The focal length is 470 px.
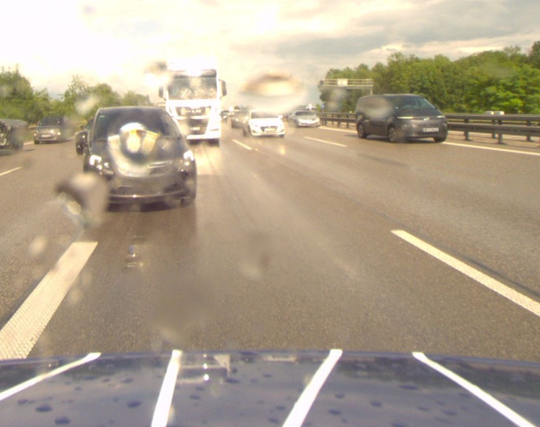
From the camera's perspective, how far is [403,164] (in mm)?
13503

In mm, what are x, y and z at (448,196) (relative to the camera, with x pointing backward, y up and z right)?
(-9017, 380, 2964)

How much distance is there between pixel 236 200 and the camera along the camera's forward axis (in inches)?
343

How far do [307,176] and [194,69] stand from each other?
10.9 metres

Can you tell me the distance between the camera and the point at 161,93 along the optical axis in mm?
19613

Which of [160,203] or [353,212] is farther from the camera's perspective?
[353,212]

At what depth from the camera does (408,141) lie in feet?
69.0

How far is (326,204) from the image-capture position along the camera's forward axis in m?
8.28

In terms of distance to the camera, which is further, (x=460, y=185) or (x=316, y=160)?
(x=316, y=160)

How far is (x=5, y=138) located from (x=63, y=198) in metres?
9.33

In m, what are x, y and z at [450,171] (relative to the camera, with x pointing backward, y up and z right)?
(-12.29, 1.12, 4.12)

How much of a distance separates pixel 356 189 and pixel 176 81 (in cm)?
1272

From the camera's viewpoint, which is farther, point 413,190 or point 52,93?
point 52,93

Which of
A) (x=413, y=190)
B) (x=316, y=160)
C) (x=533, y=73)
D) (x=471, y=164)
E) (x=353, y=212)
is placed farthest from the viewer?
(x=533, y=73)

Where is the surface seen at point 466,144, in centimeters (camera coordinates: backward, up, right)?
(-1971, 281, 727)

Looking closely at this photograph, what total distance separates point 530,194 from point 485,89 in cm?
6883

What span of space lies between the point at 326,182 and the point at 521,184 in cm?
360

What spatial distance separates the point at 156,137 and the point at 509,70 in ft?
228

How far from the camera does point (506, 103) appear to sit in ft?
223

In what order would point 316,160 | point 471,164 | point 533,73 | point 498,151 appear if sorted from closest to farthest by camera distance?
point 471,164, point 316,160, point 498,151, point 533,73

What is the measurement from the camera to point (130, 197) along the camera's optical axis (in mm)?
6714

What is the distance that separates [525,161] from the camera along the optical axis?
1389 cm

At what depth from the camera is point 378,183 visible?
10.3 meters
